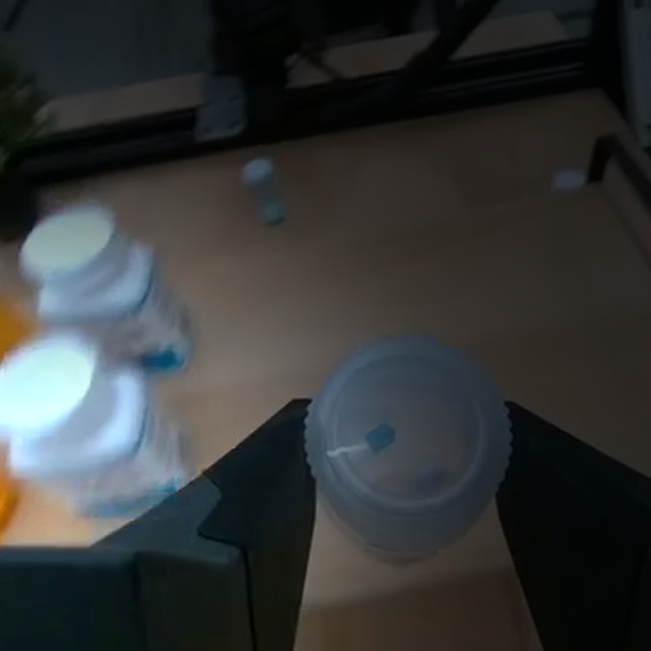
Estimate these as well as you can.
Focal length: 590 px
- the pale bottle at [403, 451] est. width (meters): 0.033
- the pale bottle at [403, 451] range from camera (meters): 0.090
